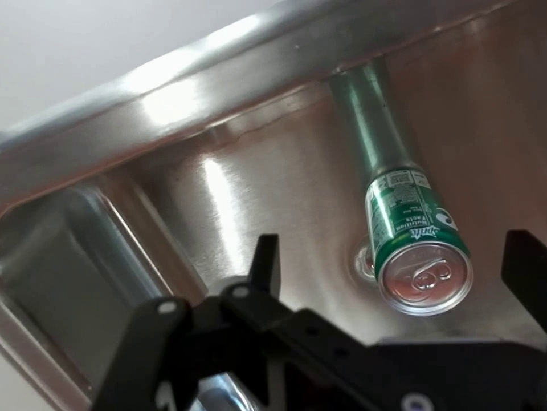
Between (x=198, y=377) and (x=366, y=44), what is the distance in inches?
6.23

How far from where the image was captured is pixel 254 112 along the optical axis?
0.298 meters

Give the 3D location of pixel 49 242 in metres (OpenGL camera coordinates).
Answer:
(-0.144, -0.024, -0.287)

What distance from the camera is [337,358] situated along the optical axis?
0.272 ft

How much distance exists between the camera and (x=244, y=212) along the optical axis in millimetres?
333

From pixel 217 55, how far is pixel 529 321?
0.330m

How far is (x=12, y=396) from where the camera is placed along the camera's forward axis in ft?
0.996

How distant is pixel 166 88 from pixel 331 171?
138mm

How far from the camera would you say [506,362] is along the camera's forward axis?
86mm

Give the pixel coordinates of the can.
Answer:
(412, 217)

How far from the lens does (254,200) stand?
32.7 cm

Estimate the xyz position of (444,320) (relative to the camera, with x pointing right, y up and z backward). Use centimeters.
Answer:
(14.9, -10.0, -35.3)

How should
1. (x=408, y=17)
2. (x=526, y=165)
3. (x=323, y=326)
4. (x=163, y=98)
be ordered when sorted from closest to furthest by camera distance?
(x=323, y=326) < (x=408, y=17) < (x=163, y=98) < (x=526, y=165)

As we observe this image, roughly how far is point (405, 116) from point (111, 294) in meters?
0.246

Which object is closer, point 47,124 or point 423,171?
point 47,124

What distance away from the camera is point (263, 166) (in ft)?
1.032

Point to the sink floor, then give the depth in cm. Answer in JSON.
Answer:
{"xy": [293, 217], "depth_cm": 32.9}

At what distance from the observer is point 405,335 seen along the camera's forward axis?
365 mm

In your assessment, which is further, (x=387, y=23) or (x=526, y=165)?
(x=526, y=165)
